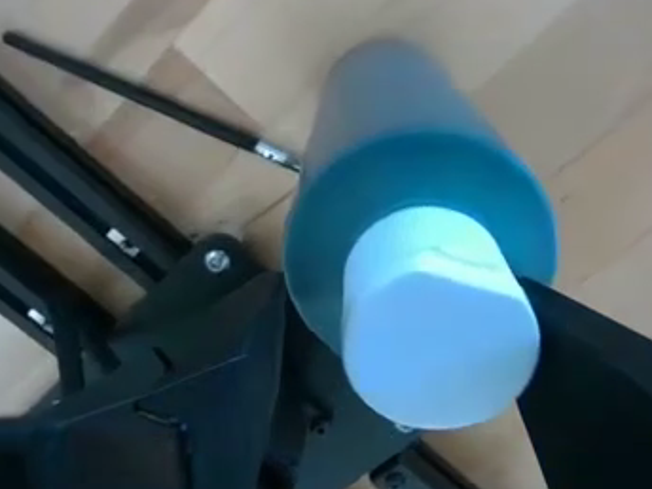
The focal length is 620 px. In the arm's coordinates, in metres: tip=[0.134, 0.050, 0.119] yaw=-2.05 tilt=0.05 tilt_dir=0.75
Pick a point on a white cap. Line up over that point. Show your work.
White cap: at (423, 256)
Going straight down, the gripper lands at: (392, 300)
Offset right in the picture: about 0.004 m
Offset up in the picture: about 0.019 m
Picture right, in the arm's axes = (cos(yaw), sin(yaw)) = (cos(-2.05), sin(-2.05)) = (-0.461, -0.887)
Picture up, in the arm's axes = (-sin(yaw), cos(yaw)) = (0.887, -0.461)
Move = offset right * picture right + offset up * picture up = 0.004 * (-0.461, -0.887) + 0.019 * (0.887, -0.461) = (0.015, -0.012) m
Target = tip + move = (0.134, 0.050) + (0.015, -0.012) = (0.149, 0.038) m
Length of the move = sqrt(0.015^2 + (-0.012)^2) = 0.019 m
Lined up to begin with (within 0.02 m)? 0.019 < 0.02, so yes
